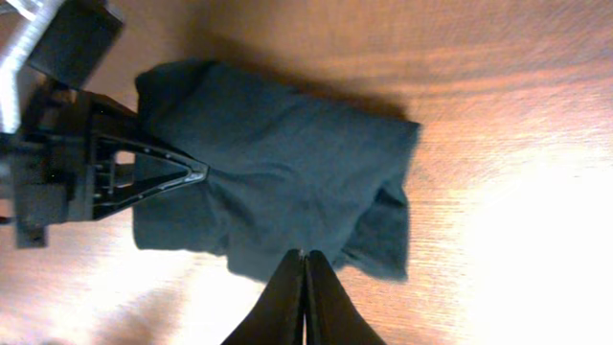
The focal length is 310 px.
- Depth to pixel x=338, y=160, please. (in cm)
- I'd say 21.4 centimeters.
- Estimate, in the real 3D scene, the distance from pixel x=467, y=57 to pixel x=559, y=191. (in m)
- It comes to 0.100 meters.
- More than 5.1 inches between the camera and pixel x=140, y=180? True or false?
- true
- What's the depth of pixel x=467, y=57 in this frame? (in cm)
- Maybe 18.7 centimeters.
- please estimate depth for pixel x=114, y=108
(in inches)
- About 8.0 inches from the camera.
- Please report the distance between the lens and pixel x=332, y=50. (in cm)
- Somewhere near 21.3 centimeters.
